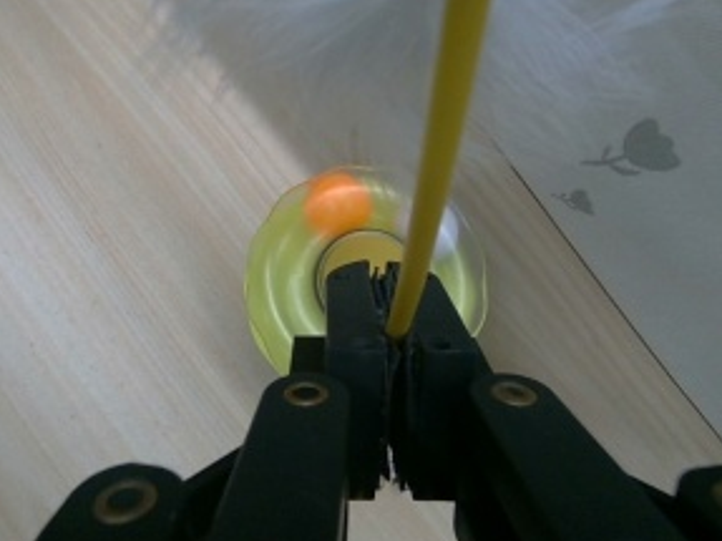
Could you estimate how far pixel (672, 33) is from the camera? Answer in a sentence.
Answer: Its depth is about 14.8 centimetres.
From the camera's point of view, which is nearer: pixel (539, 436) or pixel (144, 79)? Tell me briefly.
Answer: Going with pixel (539, 436).
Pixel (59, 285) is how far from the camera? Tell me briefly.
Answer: Depth: 22.7 centimetres.
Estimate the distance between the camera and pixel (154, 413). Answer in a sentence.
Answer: The camera is 22.5 centimetres from pixel (154, 413).
